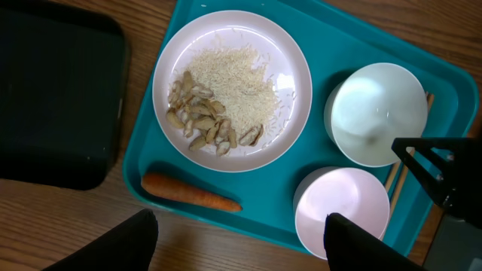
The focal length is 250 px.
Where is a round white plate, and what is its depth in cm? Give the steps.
Location: (230, 28)
Edges: (153, 91), (311, 91)
Size in pixels = 311 - 153 = 158 px
Actual size ~ 18.5 cm
Distance from the camera = focal length * actual size / size in pixels = 250 * 18.5 / 158 = 29.3 cm
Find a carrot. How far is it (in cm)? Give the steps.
Location: (161, 185)
Edges: (142, 180), (240, 210)
Size in pixels = sqrt((240 - 142)**2 + (210 - 180)**2) = 102 px
Actual size ~ 12.6 cm
Distance from the camera = focal length * actual size / size in pixels = 250 * 12.6 / 102 = 30.9 cm
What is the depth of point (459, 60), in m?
0.332
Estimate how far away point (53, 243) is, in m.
0.308
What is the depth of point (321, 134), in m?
0.325
